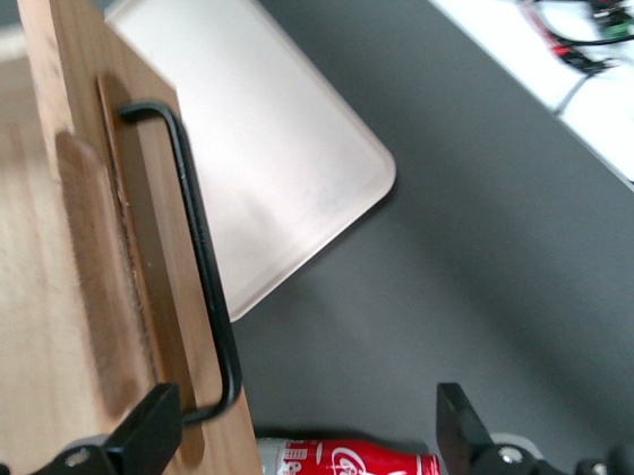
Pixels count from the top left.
- sensor-to-pixel (279, 241) distance: 48.8 cm
- 3D dist pixel (383, 19) to pixel (279, 241): 27.5 cm
- lens-to-pixel (383, 19) distance: 48.6 cm
- pixel (42, 360) camera depth: 25.7 cm
- pixel (594, 346) z distance from camera: 43.5 cm
